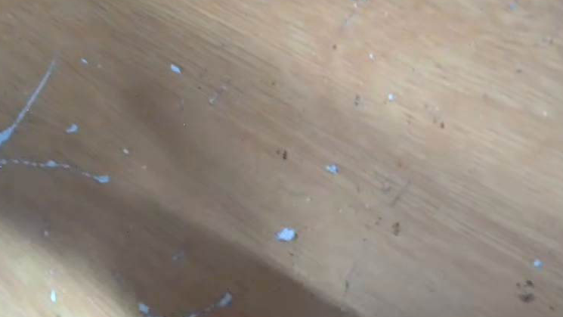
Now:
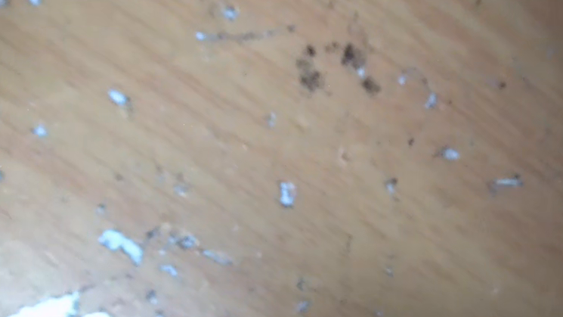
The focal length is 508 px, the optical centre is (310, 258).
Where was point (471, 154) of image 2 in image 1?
out of view
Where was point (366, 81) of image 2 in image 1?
out of view
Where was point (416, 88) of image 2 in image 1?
out of view
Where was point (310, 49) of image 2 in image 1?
out of view
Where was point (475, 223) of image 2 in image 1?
out of view
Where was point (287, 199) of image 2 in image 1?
out of view
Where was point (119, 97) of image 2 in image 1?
out of view
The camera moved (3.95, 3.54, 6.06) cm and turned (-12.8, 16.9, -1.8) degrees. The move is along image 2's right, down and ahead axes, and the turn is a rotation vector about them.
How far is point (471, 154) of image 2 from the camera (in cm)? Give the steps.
Same point in image 1: out of view, so can't triangulate
Depth by eye ≈ 9.4 cm
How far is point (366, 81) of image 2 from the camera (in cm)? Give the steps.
Same point in image 1: out of view, so can't triangulate
Depth by eye ≈ 9.3 cm
